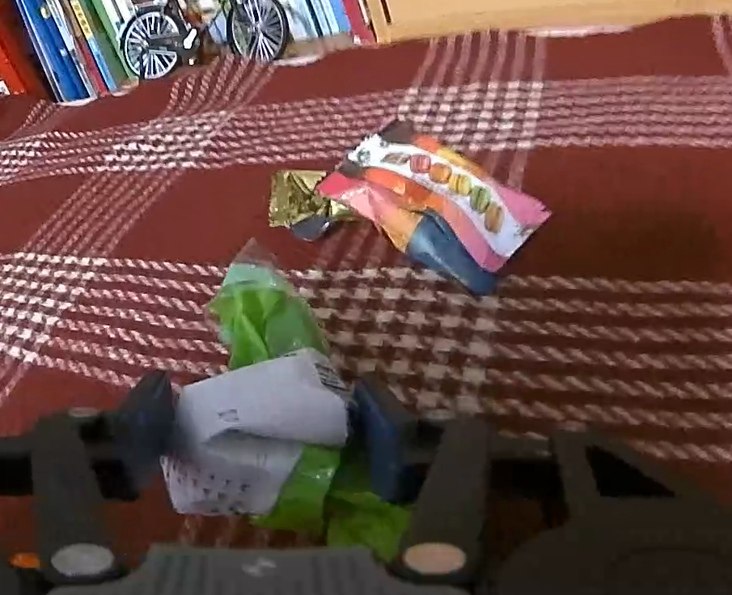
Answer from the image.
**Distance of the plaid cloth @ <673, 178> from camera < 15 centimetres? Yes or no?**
no

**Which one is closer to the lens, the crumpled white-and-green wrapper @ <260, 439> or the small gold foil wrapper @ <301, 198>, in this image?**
the crumpled white-and-green wrapper

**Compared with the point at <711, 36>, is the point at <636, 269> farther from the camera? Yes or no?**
no

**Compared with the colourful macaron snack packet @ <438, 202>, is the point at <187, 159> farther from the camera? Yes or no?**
yes

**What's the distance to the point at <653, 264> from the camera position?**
It's about 21.6 centimetres away.

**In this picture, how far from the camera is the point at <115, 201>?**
Its depth is about 34.9 centimetres.

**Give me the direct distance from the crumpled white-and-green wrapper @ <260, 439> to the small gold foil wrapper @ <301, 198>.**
That's roughly 17.4 centimetres.

